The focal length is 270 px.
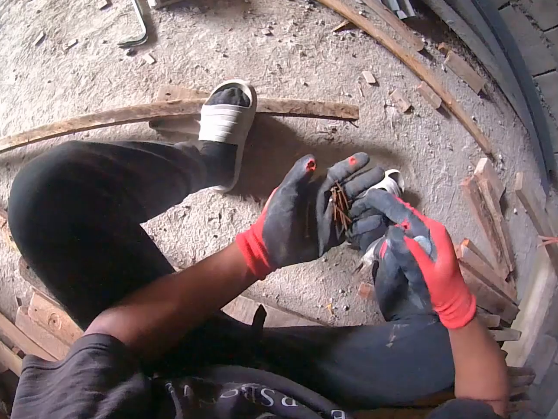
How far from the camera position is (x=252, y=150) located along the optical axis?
69.7cm

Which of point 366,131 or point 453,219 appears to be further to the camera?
point 453,219

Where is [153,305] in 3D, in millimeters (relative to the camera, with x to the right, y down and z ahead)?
(-145, 110, 271)

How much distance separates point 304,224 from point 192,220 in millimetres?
436

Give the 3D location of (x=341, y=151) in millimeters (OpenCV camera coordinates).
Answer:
(186, -172, 766)

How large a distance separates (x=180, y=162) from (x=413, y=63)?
867mm

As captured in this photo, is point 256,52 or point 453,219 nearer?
point 256,52

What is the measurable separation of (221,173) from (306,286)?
396 mm

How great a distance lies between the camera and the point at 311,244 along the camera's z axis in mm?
327

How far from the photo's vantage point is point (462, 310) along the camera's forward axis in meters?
0.233

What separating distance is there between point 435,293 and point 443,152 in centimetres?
83.3

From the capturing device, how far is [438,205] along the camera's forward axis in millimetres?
851

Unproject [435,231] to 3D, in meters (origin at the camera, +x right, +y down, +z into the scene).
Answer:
(0.164, 0.021, 0.243)

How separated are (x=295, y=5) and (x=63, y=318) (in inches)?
46.49

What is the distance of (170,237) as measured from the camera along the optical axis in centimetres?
65.8

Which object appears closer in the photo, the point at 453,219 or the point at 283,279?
the point at 283,279

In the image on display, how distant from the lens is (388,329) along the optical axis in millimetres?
381

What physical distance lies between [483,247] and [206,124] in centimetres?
116.9

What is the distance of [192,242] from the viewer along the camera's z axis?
0.673 meters

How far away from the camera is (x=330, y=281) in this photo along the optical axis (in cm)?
75.1

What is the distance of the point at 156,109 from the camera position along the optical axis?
0.572 metres
